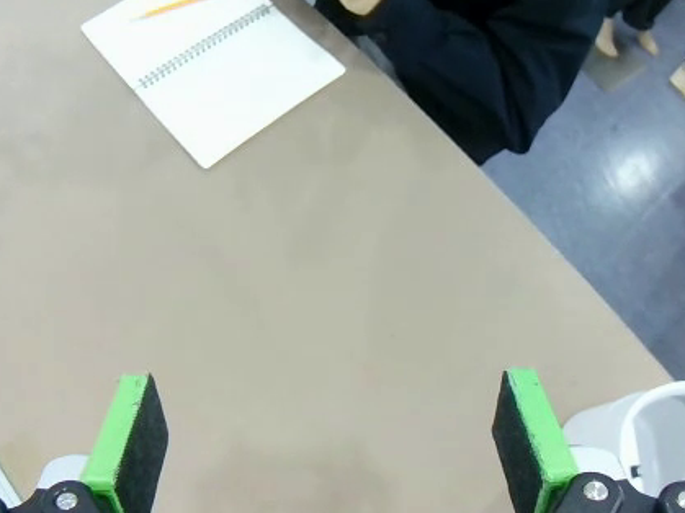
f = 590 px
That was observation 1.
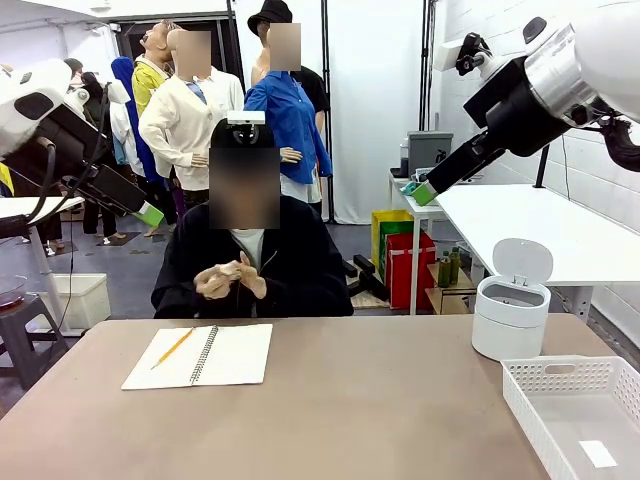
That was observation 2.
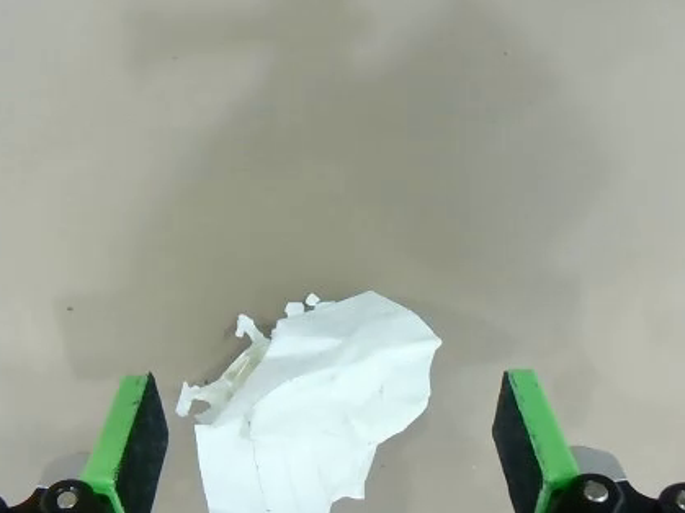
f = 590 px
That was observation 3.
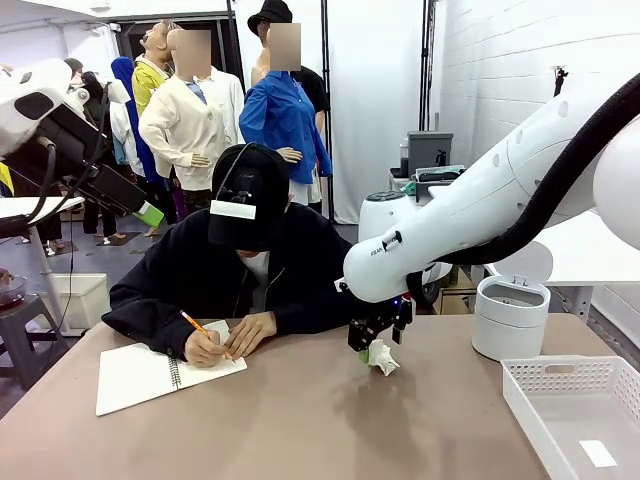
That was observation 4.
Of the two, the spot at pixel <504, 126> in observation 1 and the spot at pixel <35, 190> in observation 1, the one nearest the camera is the spot at pixel <35, 190> in observation 1.
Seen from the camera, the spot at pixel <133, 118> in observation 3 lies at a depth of 14.1 cm.
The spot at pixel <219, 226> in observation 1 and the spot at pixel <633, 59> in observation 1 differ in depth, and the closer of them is the spot at pixel <219, 226> in observation 1.
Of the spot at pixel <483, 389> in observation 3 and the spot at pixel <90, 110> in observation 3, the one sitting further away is the spot at pixel <483, 389> in observation 3.
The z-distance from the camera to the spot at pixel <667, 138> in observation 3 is 15.2 cm.
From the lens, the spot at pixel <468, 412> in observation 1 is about 55.5 cm away.
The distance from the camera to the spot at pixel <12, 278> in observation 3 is 15.5 cm.
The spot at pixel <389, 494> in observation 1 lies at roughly 52.0 cm from the camera.
